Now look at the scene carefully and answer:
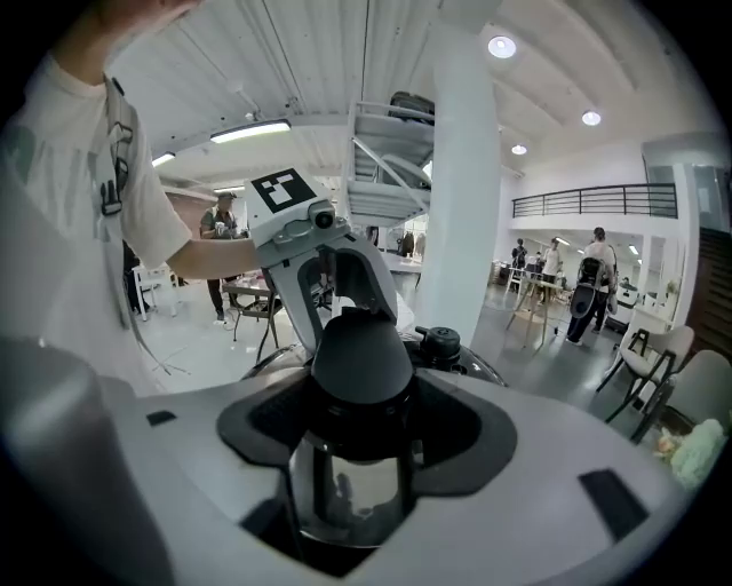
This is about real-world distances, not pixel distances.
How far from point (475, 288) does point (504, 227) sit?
633.5 centimetres

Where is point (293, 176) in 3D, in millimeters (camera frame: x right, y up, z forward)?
(-78, 120, 160)

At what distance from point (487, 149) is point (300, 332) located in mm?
949

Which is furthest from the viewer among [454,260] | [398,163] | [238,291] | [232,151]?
[232,151]

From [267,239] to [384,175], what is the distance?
951 mm

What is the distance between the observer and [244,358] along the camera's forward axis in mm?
1425

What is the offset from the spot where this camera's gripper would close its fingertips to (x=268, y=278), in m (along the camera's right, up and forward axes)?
(-0.098, 0.063, 0.066)

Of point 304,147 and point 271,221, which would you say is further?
point 304,147

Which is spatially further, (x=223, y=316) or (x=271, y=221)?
(x=223, y=316)

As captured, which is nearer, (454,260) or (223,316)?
(454,260)

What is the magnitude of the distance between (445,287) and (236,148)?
4446 millimetres

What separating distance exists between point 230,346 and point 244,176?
4.523 metres

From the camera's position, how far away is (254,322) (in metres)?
2.110

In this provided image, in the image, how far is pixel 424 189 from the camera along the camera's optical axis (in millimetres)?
925

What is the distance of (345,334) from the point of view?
0.119 meters

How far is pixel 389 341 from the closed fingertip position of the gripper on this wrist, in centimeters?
2.9

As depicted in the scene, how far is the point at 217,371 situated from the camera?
118.8 cm

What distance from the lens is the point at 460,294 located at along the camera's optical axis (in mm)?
690

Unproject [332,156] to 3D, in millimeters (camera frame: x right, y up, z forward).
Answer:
(-696, 2780, 3105)

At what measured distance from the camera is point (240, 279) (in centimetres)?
168.0

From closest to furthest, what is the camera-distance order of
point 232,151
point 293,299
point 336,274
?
point 293,299
point 336,274
point 232,151

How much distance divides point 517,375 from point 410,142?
214.6 centimetres

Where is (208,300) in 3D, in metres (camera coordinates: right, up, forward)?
(-2.887, -0.236, 2.540)

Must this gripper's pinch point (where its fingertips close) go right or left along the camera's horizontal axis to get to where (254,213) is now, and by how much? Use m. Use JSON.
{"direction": "left", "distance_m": 0.095}

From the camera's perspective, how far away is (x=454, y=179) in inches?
22.57

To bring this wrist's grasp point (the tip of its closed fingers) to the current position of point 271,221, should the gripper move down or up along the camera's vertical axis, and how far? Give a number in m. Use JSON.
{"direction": "up", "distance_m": 0.114}

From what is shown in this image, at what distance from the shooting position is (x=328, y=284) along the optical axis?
8.41 inches
